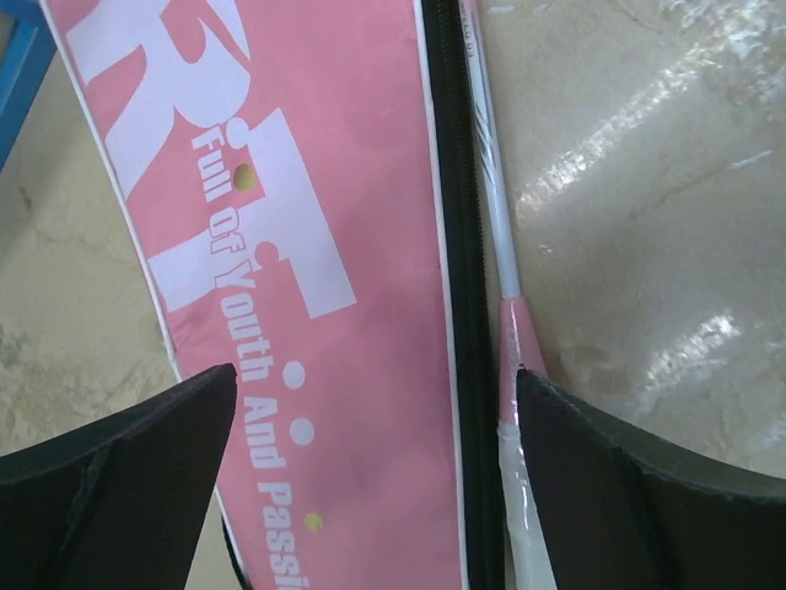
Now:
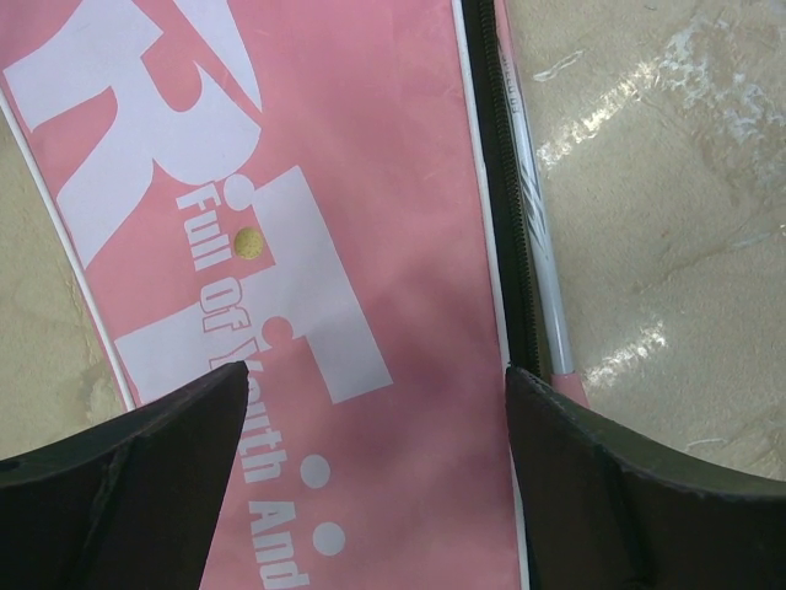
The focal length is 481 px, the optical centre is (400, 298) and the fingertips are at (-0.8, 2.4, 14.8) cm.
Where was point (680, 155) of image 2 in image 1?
[679, 76]
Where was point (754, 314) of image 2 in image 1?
[756, 233]
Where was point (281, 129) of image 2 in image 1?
[266, 75]
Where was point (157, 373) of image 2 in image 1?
[179, 286]
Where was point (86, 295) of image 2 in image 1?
[128, 223]
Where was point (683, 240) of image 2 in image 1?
[681, 162]
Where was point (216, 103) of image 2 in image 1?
[217, 54]
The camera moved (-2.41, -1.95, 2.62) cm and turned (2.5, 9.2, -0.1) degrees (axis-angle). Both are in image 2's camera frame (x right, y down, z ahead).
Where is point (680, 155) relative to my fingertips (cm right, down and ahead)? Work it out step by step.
Same point in image 1: (679, 76)
Lens distortion: small
With the camera's turn undone = (679, 76) rotated by (-2.5, -9.2, 0.1) degrees = (580, 116)
Disparity in x = 580 - 680 = -100 px
Pixels from centre = 580 - 400 = 180 px
Depth = (focal length · move right - pixels from centre · move ahead) / disparity = (481 · (-2.41) - 180 · 2.62) / (-100) = (-1159.21 - 471.6) / (-100) = -1630.81 / (-100) = 16.3 cm
Right of the camera = (x - centre x) · depth / focal length = (680 - 400) · 16.3 / 481 = 9.5 cm
Down from the camera = (y - centre y) · depth / focal length = (155 - 298) · 16.3 / 481 = -4.8 cm
From the fingertips = (right, down, depth) - fingertips = (9.5, -4.8, 16.3) - (-0.8, 2.4, 14.8) = (10.3, -7.2, 1.5) cm
Between the fingers? no
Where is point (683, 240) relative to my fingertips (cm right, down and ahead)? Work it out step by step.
Same point in image 1: (681, 162)
Lens distortion: small
With the camera's turn undone = (681, 162) rotated by (-2.5, -9.2, 0.1) degrees = (583, 194)
Disparity in x = 583 - 683 = -100 px
Pixels from centre = 583 - 400 = 183 px
Depth = (focal length · move right - pixels from centre · move ahead) / disparity = (481 · (-2.41) - 183 · 2.62) / (-100) = (-1159.21 - 479.46) / (-100) = -1638.67 / (-100) = 16.4 cm
Right of the camera ≈ 9.8 cm
Down from the camera ≈ -2.0 cm
From the fingertips = (right, down, depth) - fingertips = (9.8, -2.0, 16.4) - (-0.8, 2.4, 14.8) = (10.6, -4.4, 1.6) cm
Between the fingers? no
